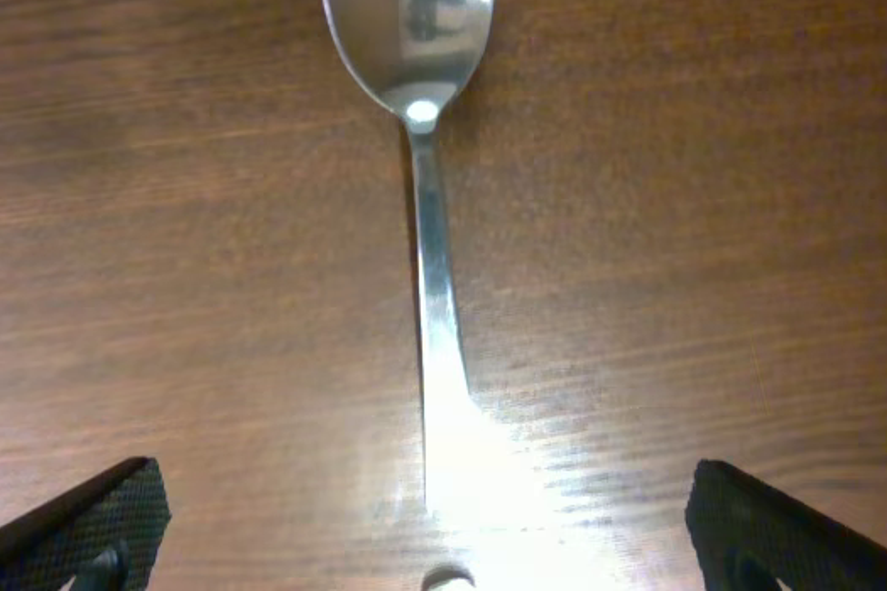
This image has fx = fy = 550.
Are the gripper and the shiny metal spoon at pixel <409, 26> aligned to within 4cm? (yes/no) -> no
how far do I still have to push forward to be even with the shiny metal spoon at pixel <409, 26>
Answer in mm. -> 71mm
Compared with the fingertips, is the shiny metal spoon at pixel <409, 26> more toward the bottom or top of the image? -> top
